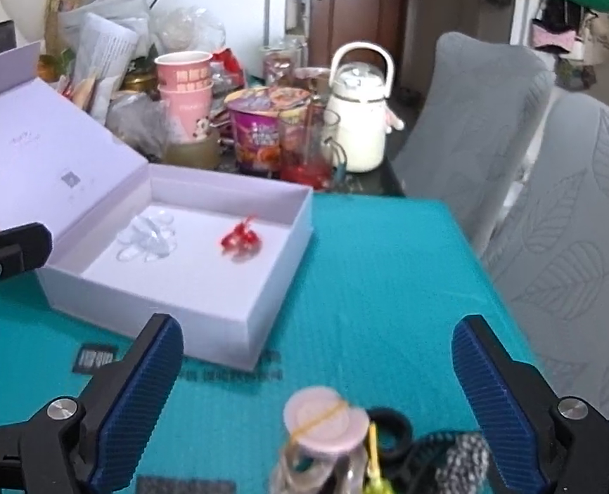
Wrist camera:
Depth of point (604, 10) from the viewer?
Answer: 137.8 centimetres
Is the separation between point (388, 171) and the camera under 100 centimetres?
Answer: yes
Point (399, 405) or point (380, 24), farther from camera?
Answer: point (380, 24)
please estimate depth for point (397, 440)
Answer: 28.0 centimetres
